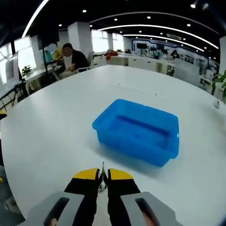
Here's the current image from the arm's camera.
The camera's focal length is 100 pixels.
- the depth at point x=68, y=168? Reply in plain English.
- The camera's distance to point x=68, y=168 comes out to 6.3 in.
- I'd like the distance from the camera to the container at x=131, y=145. Reply in plain English.
- The photo places the container at x=131, y=145 at a depth of 6.6 in.
- What's the z-distance of point x=87, y=40 from the camera? Reply in plain English.
- In this image, the depth of point x=87, y=40 is roughly 130.8 in.
